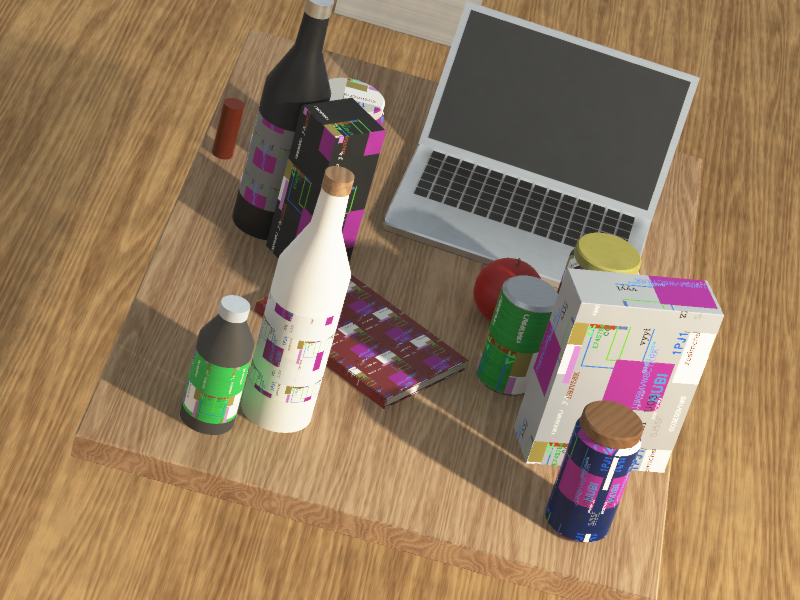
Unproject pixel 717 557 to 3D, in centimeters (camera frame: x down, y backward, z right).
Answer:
(39.0, -399.7, 48.1)

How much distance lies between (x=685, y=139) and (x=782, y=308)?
0.537 metres

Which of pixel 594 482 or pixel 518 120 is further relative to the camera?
pixel 518 120

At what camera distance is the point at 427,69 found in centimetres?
501.4

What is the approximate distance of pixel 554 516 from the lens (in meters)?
2.722

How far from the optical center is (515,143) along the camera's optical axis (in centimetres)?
327.7

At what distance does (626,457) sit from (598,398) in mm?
130

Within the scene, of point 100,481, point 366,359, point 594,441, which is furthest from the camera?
point 100,481

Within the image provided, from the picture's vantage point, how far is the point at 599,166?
3271 mm

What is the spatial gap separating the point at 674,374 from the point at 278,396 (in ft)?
1.372

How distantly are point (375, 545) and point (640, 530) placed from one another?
1101 mm

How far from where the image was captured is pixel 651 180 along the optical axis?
3267mm

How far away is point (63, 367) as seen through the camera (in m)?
3.991

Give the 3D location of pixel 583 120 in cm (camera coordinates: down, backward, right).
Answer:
(-22.3, -327.3, 22.8)

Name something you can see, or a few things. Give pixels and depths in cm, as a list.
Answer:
- book (385,348): 290.3 cm
- bottle (281,120): 295.7 cm

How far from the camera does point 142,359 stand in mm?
2804

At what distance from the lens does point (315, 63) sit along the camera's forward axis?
2938mm

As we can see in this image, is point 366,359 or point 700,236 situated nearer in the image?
point 366,359
